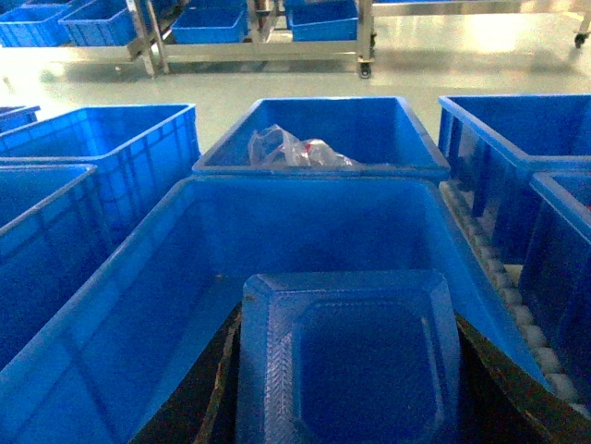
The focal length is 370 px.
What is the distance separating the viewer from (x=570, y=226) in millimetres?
388

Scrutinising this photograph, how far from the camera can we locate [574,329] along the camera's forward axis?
15.45 inches

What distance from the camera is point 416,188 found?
459mm

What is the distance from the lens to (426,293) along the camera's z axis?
0.253 feet

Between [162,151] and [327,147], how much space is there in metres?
0.352

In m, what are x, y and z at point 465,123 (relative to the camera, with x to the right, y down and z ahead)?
(0.298, -0.199, 0.685)

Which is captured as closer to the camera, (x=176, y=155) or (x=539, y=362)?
(x=539, y=362)

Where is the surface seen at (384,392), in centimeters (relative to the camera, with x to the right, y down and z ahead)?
(1.5, 3.0, 6.9)

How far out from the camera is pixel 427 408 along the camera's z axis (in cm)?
7.0

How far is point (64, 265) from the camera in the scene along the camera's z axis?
48.0 cm

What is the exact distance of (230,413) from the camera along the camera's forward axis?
7.0 centimetres

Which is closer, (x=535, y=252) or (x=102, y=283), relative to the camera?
(x=102, y=283)

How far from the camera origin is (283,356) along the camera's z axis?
0.071m

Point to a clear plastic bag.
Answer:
[291,151]

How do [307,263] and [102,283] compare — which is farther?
[307,263]

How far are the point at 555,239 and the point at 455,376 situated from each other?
1.409 feet

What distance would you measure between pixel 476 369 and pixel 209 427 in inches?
1.97
